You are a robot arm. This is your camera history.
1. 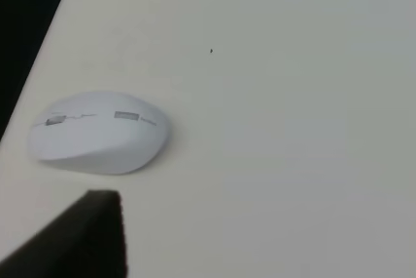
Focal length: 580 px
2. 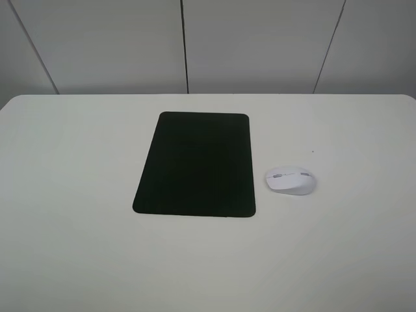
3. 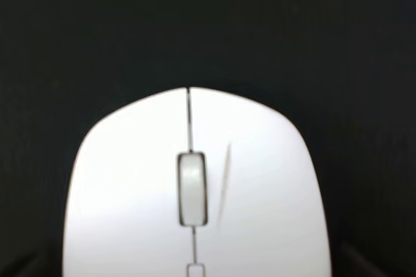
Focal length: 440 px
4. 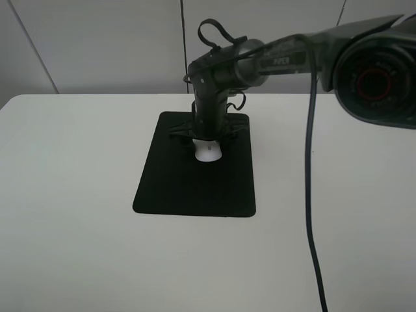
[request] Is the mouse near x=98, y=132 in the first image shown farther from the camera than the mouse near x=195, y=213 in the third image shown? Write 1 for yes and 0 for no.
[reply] 1
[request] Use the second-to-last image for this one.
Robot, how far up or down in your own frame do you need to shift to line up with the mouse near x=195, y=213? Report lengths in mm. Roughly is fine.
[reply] 27 millimeters up
